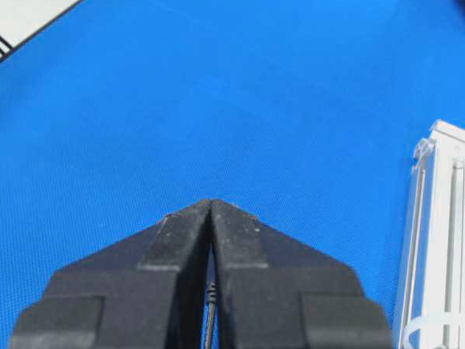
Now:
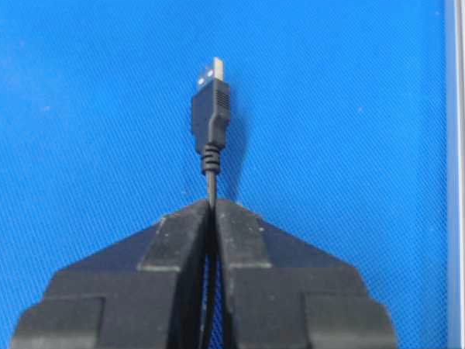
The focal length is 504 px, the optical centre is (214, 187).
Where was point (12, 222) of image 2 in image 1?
hidden
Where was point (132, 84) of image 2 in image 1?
hidden
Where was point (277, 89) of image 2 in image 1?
hidden
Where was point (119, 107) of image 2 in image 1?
hidden
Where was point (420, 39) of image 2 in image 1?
[391, 241]
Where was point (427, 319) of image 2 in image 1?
out of view
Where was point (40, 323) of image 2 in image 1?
on the gripper
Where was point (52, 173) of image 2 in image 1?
hidden
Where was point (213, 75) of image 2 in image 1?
hidden
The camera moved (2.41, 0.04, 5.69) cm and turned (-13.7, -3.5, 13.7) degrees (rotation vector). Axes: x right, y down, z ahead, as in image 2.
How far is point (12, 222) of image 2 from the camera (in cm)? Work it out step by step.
In image 1: hidden, so can't triangulate
Depth ~ 16.7 cm
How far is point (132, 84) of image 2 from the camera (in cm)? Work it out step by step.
In image 1: hidden, so can't triangulate
Depth ~ 19.5 cm
